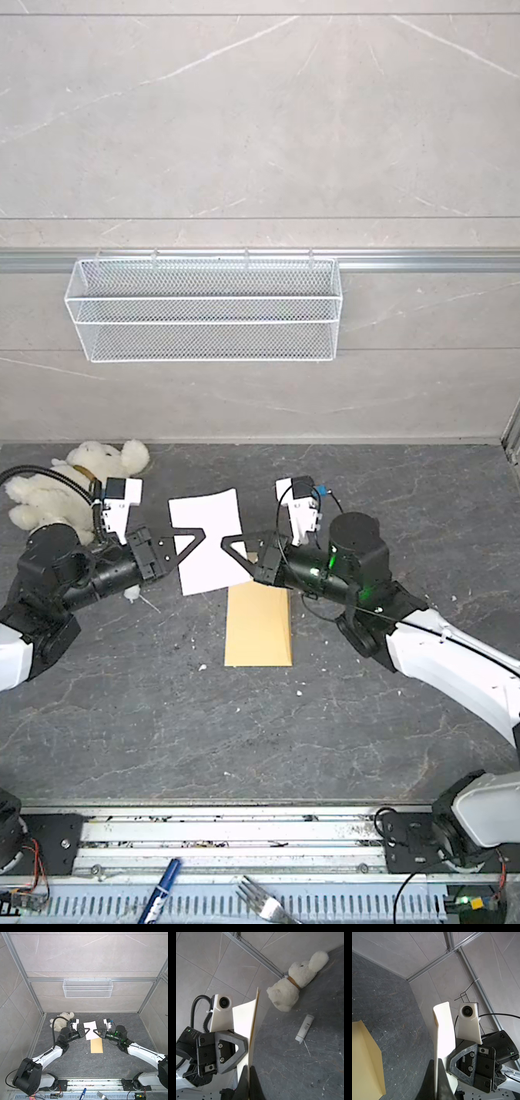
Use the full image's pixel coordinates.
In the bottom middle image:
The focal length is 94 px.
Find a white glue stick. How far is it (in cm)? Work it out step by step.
Position in the image: (304, 1027)
Endpoints: (298, 1041), (311, 1015)
Span in the image = √((311 - 298)² + (1041 - 1015)²) = 29 px
Actual span ≈ 9.8 cm
Distance = focal length · actual span / span in the image = 94 · 9.8 / 29 = 31.8 cm
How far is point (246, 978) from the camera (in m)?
0.703
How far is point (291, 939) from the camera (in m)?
0.476
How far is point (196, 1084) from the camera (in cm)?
25.0
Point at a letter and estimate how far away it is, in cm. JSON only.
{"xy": [245, 1022], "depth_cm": 12.2}
